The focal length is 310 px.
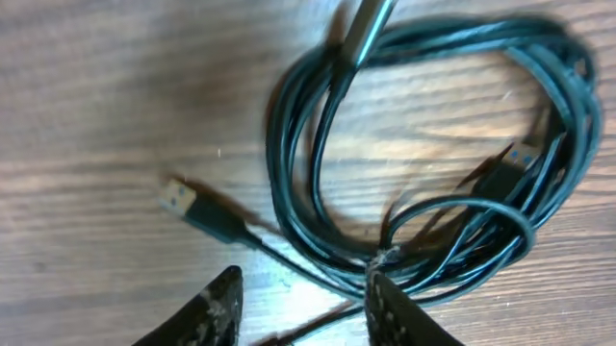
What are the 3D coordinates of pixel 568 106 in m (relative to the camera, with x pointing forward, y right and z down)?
(0.132, 0.111, -0.029)

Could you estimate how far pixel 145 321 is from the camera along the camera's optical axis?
0.168 metres

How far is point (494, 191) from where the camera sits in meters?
0.144

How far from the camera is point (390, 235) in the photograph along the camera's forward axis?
0.533ft

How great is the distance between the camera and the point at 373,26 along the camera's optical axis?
0.117 m

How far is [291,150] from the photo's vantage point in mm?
136

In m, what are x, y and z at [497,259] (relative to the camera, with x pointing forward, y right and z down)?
(0.147, 0.089, 0.040)

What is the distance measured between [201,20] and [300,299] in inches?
5.71

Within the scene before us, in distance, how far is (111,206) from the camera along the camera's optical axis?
143 millimetres

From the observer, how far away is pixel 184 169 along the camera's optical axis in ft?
0.461

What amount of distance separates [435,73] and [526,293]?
0.502 feet

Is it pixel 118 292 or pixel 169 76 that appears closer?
pixel 169 76

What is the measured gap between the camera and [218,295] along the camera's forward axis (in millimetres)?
73

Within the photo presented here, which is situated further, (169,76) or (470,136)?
(470,136)

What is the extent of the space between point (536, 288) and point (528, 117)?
112mm

